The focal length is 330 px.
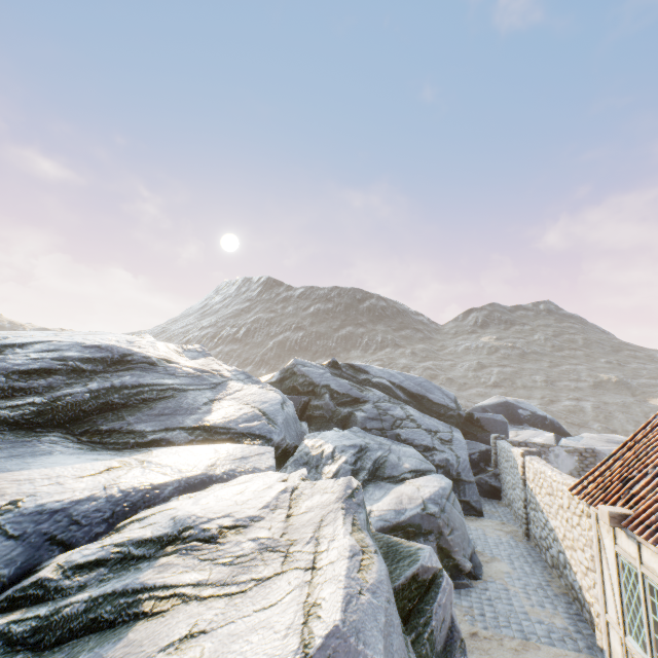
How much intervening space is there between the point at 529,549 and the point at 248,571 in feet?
40.2

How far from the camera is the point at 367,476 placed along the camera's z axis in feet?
36.7

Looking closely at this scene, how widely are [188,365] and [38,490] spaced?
29.6 ft

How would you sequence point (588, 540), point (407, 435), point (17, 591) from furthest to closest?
point (407, 435)
point (588, 540)
point (17, 591)

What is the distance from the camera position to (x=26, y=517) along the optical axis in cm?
488

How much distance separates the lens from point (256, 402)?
12.9m

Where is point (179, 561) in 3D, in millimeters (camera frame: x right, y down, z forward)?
(-1767, 2751, 3887)

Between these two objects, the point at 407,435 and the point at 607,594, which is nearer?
the point at 607,594

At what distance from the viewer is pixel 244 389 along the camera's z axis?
1403 centimetres

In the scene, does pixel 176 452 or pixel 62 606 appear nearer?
pixel 62 606

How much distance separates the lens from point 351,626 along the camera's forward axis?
9.11ft

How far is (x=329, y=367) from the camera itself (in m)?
22.3

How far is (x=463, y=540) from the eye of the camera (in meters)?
9.63

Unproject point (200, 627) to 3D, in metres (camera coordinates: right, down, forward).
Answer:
(-1.18, 2.75, 3.03)

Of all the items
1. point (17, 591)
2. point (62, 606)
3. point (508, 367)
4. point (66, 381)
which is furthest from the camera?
point (508, 367)

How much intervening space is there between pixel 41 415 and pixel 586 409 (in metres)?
63.6

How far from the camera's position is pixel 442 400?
21.9 m

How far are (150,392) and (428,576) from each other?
10108 mm

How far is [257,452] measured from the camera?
28.6 feet

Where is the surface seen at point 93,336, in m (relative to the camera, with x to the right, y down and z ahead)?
(-10.05, 0.33, 14.01)

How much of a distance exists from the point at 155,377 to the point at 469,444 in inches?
686

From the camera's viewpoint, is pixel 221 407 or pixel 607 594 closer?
pixel 607 594

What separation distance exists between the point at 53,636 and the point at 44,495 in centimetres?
263
